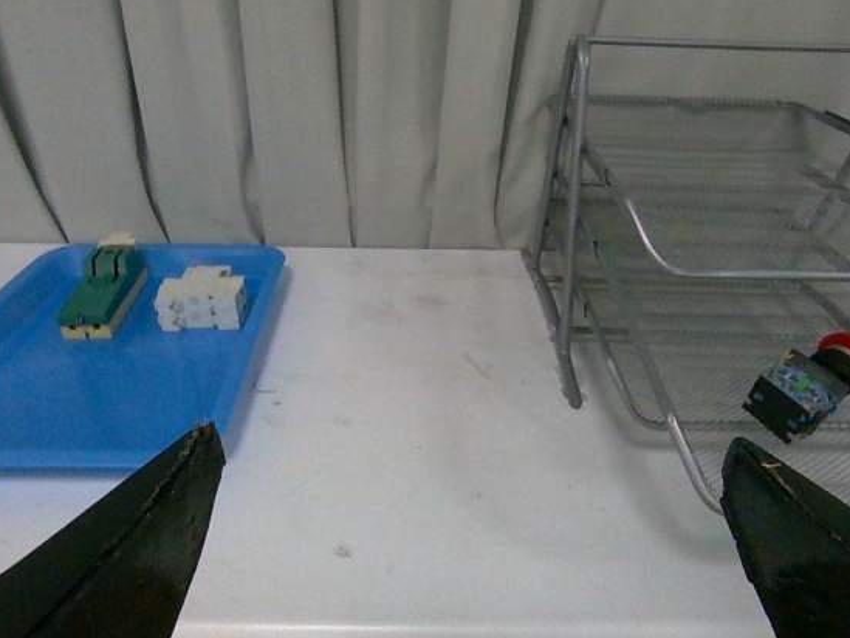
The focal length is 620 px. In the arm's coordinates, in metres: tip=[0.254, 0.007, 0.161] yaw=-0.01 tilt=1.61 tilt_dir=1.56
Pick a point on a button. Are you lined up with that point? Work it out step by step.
Button: pixel (815, 387)
Where the gripper would land if lowered vertically: below the picture
Error right in the picture ≈ 0.226 m
Error up in the picture ≈ 0.204 m
Picture right, in the arm's axes = (cos(yaw), sin(yaw)) = (cos(-0.01), sin(-0.01)) = (1.000, -0.010)
Picture up, in the arm's axes = (-sin(yaw), cos(yaw)) = (0.010, 1.000)
Move = error right × picture right + error up × picture up = 0.226 × (1.000, -0.010) + 0.204 × (0.010, 1.000) = (0.228, 0.202) m
New position = tip + move = (0.254, 0.007) + (0.228, 0.202) = (0.482, 0.209) m
Length of the move = √(0.228² + 0.202²) = 0.305 m
Lined up (within 0.02 m)? 0.305 ≥ 0.02, so no
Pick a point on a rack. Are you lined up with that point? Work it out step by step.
Rack: pixel (578, 229)
Where the gripper would land if lowered vertically: below the picture
Error right in the picture ≈ 0.135 m
Error up in the picture ≈ 0.397 m
Picture right, in the arm's axes = (cos(yaw), sin(yaw)) = (cos(-0.01), sin(-0.01)) = (1.000, -0.010)
Picture up, in the arm's axes = (-sin(yaw), cos(yaw)) = (0.010, 1.000)
Move = error right × picture right + error up × picture up = 0.135 × (1.000, -0.010) + 0.397 × (0.010, 1.000) = (0.139, 0.396) m
New position = tip + move = (0.254, 0.007) + (0.139, 0.396) = (0.393, 0.403) m
Length of the move = √(0.139² + 0.396²) = 0.420 m
Lined up (within 0.02 m)? 0.420 ≥ 0.02, so no
